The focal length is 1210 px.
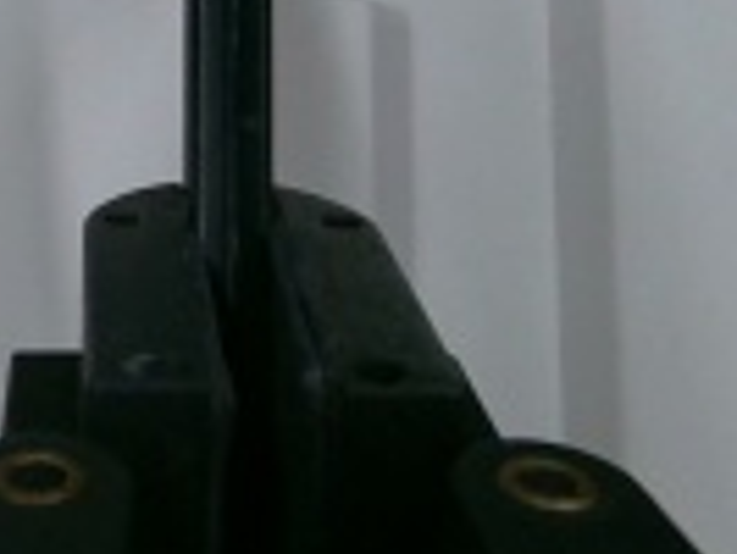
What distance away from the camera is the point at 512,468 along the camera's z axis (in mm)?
75

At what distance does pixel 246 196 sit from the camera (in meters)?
0.098

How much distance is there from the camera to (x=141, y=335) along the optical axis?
0.081 meters

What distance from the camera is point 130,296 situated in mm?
86

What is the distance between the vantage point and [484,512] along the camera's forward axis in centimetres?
7.1

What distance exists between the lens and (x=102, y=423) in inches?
2.96
